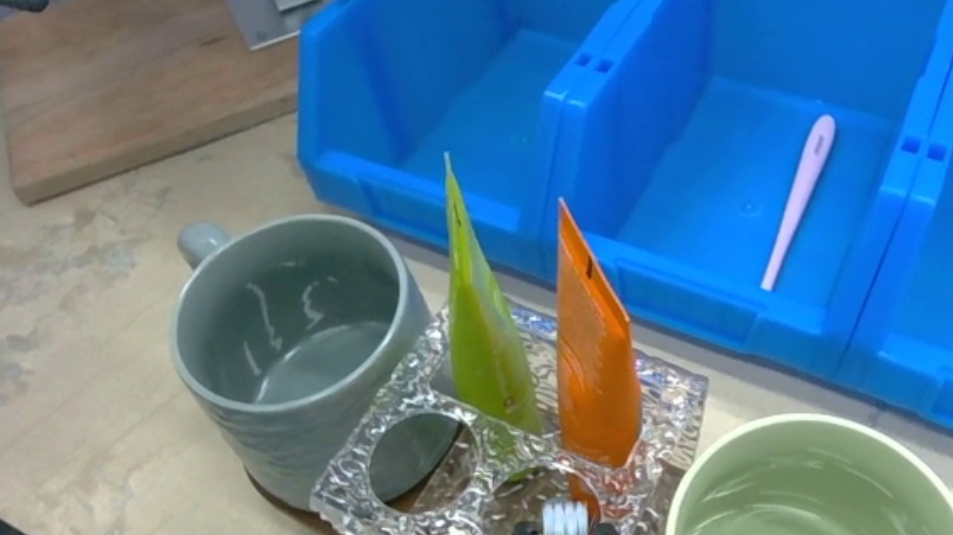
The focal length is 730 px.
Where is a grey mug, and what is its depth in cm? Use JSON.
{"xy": [302, 313], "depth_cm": 33.5}
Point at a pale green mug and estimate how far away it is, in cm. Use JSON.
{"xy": [813, 515], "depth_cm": 27.2}
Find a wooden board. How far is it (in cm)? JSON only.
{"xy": [134, 81], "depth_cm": 51.8}
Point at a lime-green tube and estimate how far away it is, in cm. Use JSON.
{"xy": [486, 348], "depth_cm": 23.3}
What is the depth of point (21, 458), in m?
0.371
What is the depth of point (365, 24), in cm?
39.9
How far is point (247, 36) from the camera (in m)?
0.540
